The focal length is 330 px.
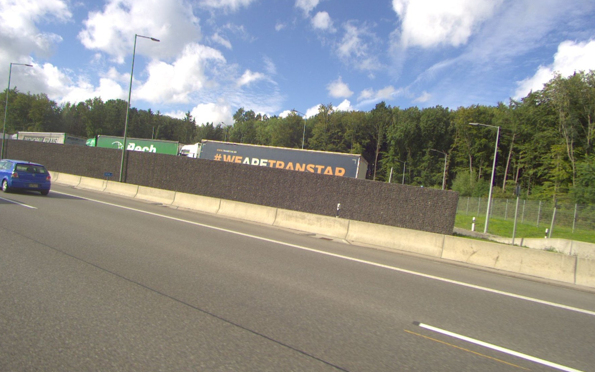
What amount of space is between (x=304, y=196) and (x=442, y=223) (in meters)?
8.12

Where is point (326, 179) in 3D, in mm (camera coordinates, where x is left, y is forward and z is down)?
(-1809, 20441, -372)

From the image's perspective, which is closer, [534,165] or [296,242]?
[296,242]

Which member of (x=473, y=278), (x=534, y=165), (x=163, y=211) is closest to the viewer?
(x=473, y=278)

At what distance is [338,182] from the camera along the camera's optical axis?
66.0ft

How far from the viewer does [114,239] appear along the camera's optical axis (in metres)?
7.45

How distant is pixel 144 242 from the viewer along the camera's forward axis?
7.48m

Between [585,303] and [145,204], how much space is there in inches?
712

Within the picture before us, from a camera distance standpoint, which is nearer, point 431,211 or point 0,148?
point 431,211

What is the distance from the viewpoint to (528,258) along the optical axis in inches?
393

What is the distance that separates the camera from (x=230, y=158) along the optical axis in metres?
26.4

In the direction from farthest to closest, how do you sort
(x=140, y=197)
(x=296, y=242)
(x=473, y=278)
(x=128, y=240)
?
(x=140, y=197), (x=296, y=242), (x=473, y=278), (x=128, y=240)

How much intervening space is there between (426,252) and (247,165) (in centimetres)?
1404

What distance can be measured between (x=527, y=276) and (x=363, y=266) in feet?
17.2

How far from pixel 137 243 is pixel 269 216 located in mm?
8129

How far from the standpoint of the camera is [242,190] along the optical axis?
2238 centimetres

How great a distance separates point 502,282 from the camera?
845cm

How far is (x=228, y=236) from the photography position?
10.3 meters

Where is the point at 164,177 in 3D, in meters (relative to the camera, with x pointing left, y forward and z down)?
(10.21, 25.27, -0.65)

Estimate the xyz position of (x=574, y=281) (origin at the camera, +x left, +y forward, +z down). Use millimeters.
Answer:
(-7844, 9262, 2593)

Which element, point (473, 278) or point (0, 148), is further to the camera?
point (0, 148)

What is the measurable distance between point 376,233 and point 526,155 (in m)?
84.4

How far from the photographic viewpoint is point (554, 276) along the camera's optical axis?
950 cm
